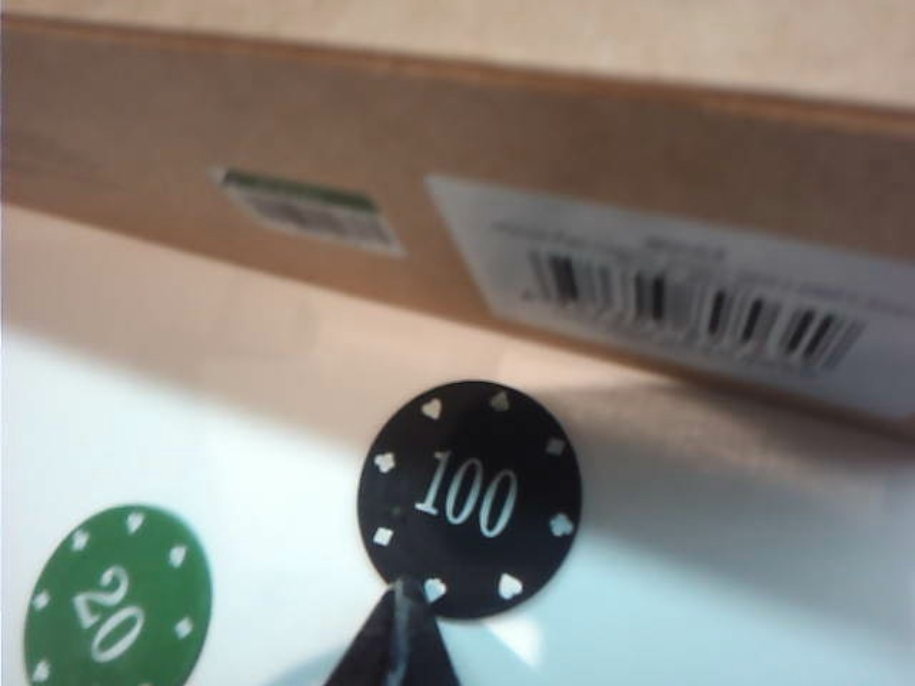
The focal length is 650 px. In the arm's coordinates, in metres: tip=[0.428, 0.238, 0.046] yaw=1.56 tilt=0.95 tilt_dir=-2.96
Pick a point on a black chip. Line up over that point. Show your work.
Black chip: pixel (469, 498)
Going straight down, the gripper lands at: (428, 594)
Error right in the image ~ 0.007 m
Error up in the image ~ 0.015 m
Image right, in the arm's axes = (cos(yaw), sin(yaw)) = (cos(1.56), sin(1.56)) = (0.011, 1.000)
Image up, in the arm's axes = (-sin(yaw), cos(yaw)) = (-1.000, 0.011)
Move = error right * image right + error up * image up = 0.007 * (0.011, 1.000) + 0.015 * (-1.000, 0.011) = (-0.015, 0.007) m
New position = tip + move = (0.428, 0.238) + (-0.015, 0.007) = (0.413, 0.245) m
Length of the move = sqrt((-0.015)**2 + 0.007**2) = 0.017 m
Lined up before the move (within 0.02 m)? 0.017 < 0.02, so yes
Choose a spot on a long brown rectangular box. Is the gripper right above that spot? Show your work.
Long brown rectangular box: pixel (286, 129)
Going straight down, the gripper lands at: (428, 594)
Error right in the image ~ -0.001 m
Error up in the image ~ 0.049 m
Image right, in the arm's axes = (cos(yaw), sin(yaw)) = (cos(1.56), sin(1.56)) = (0.011, 1.000)
Image up, in the arm's axes = (-sin(yaw), cos(yaw)) = (-1.000, 0.011)
Move = error right * image right + error up * image up = -0.001 * (0.011, 1.000) + 0.049 * (-1.000, 0.011) = (-0.049, 0.000) m
New position = tip + move = (0.428, 0.238) + (-0.049, 0.000) = (0.379, 0.238) m
Length of the move = sqrt((-0.049)**2 + 0.000**2) = 0.049 m
Lined up (within 0.02 m)? 0.049 >= 0.02, so no
